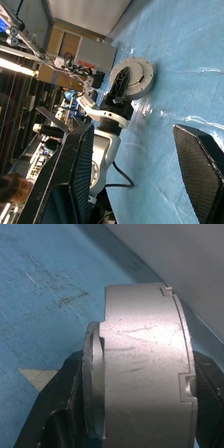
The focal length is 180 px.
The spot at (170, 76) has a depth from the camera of 326 mm.
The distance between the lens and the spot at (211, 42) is 246 mm.
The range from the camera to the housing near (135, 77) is 370 mm.
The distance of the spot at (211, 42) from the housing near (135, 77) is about 152 mm.
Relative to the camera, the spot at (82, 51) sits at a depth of 793 mm.
